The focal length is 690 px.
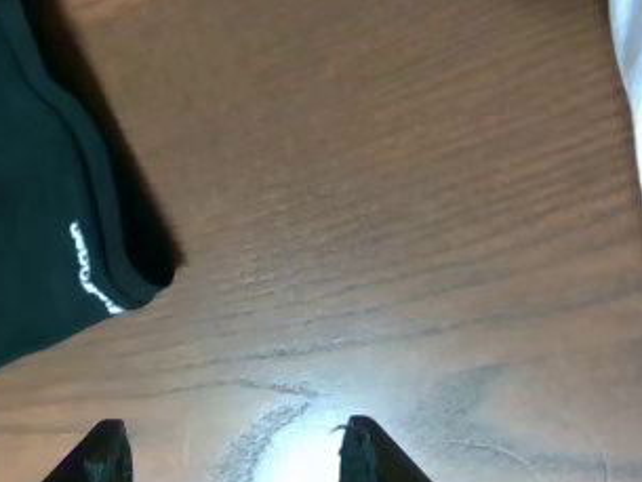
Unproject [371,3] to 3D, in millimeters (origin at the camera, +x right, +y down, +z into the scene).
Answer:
(19, -92, 265)

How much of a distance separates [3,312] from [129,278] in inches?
3.05

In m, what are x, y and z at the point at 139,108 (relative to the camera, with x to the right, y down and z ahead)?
(-0.079, -0.058, 0.289)

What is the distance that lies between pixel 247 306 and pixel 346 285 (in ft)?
0.141

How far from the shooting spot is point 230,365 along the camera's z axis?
0.290 metres

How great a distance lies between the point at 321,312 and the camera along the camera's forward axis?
28.0 cm

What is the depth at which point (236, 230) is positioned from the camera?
28.5cm

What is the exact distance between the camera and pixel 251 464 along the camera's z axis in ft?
0.958

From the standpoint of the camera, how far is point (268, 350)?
0.286m

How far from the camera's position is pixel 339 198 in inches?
10.80

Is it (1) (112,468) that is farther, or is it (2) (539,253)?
(2) (539,253)

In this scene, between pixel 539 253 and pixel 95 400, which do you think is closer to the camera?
pixel 539 253

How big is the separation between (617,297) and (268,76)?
0.154m

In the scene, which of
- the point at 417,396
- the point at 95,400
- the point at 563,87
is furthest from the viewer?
the point at 95,400

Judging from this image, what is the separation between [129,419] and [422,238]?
153 mm

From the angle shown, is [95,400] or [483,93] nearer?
[483,93]

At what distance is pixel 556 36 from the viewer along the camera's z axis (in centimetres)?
25.3

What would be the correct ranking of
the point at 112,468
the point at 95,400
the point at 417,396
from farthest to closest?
the point at 95,400
the point at 417,396
the point at 112,468

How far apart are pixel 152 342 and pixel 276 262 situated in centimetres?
6.9

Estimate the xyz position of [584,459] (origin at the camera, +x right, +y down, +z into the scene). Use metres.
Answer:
(0.094, 0.079, 0.263)

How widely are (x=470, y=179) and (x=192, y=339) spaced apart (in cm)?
13.2

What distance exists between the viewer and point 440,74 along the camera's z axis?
262 millimetres

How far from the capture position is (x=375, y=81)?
26.7 cm
